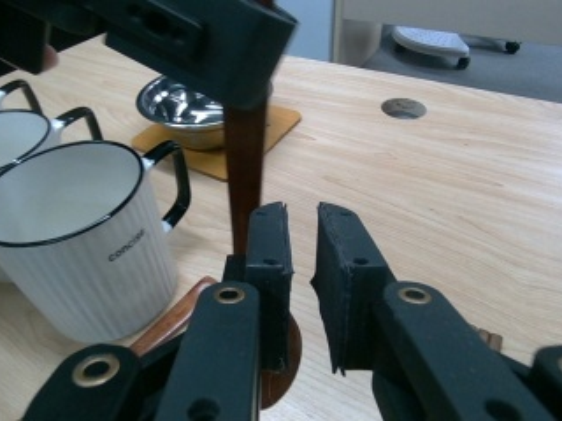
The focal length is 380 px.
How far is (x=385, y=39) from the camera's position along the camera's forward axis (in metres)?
2.127

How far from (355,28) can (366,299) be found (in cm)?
183.7

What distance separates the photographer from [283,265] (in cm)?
8.3

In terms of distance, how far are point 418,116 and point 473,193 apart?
0.131 meters

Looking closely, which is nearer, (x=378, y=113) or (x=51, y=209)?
(x=51, y=209)

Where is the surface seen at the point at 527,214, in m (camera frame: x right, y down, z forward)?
(0.196, 0.004, 0.309)

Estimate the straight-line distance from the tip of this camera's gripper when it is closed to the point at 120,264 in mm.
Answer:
124

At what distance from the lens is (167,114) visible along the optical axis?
37.9 centimetres

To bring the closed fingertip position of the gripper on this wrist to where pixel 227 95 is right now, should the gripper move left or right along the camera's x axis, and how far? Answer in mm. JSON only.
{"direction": "left", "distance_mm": 18}

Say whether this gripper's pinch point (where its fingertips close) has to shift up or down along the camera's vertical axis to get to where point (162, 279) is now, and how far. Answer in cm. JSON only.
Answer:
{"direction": "down", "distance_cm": 3.5}

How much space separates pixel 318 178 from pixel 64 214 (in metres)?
0.209

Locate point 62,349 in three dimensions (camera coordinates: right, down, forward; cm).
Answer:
(-13.6, 8.7, 23.1)

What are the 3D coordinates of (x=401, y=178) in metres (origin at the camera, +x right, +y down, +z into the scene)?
(0.108, -0.029, 0.346)

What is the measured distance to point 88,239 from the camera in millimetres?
175

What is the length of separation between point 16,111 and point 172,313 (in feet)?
0.599

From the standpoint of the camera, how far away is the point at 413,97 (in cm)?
45.7

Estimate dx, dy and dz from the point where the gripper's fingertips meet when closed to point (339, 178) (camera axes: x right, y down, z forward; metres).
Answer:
(0.048, -0.038, 0.236)

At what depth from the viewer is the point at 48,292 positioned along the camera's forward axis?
189mm

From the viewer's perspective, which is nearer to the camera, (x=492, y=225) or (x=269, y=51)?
(x=269, y=51)

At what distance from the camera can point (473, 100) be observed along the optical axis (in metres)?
0.447

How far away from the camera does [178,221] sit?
0.926 ft

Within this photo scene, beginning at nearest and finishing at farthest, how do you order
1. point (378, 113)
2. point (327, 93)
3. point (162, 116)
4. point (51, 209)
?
point (51, 209) → point (162, 116) → point (378, 113) → point (327, 93)

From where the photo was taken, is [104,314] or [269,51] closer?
[269,51]

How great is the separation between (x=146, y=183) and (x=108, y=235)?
0.120 feet

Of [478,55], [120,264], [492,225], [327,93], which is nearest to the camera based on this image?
[120,264]

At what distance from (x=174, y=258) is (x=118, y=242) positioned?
98 millimetres

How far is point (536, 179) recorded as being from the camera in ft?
1.115
